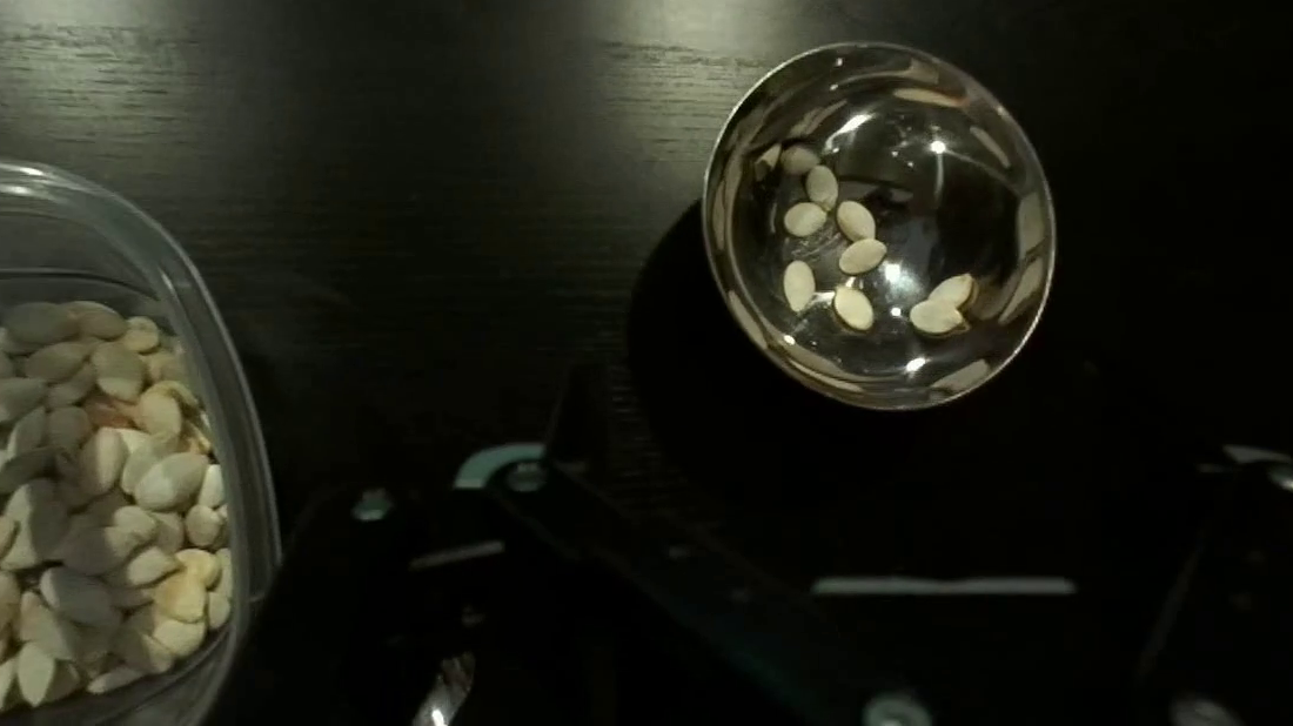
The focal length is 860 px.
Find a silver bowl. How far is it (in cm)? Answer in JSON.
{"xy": [917, 140], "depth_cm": 31.2}
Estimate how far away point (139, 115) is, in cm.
29.6
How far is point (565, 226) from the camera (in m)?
0.319
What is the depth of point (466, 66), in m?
0.320
